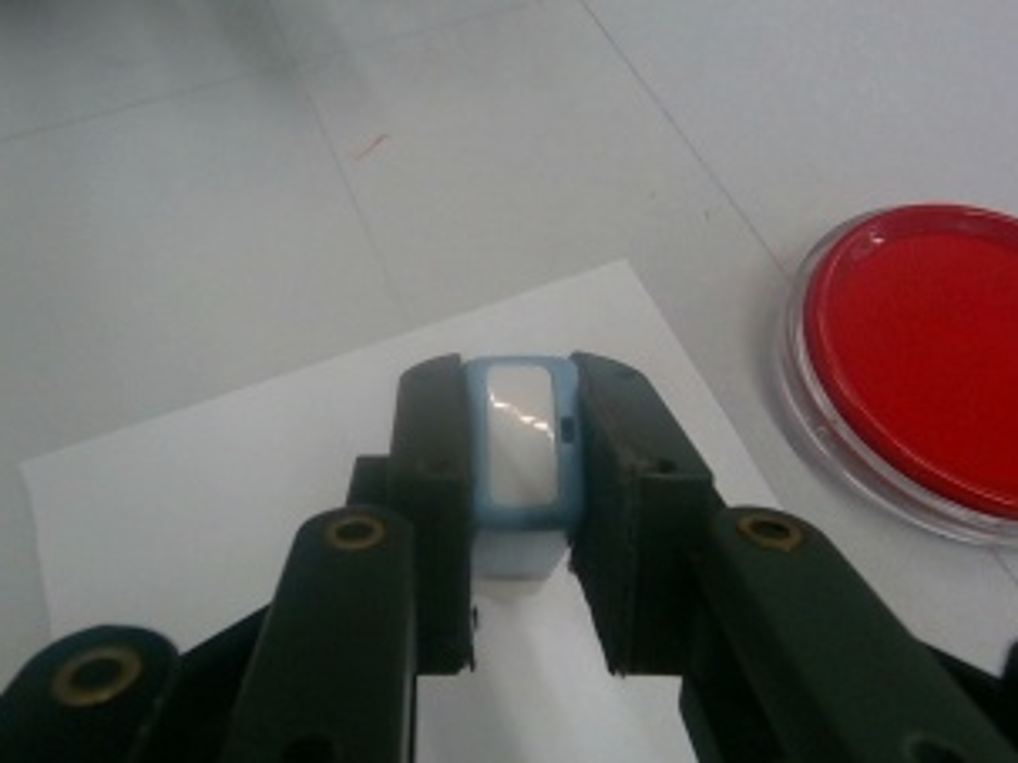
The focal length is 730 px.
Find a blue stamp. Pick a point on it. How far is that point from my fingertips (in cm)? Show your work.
Where the fingertips would meet: pixel (509, 418), depth: about 11.2 cm
Blue stamp: pixel (519, 442), depth: about 9.0 cm
Forward = object depth - fingertip depth = 9.0 - 11.2 = -2.2 cm
Right of the fingertips: about -0.1 cm
Down from the fingertips: about 0.2 cm
Straight-line distance = sqrt(forward^2 + right^2 + down^2) = sqrt((-2.2)^2 + (-0.1)^2 + 0.2^2) = 2.2 cm
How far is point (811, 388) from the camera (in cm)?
15.3
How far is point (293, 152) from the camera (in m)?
0.20
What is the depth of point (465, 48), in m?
0.22
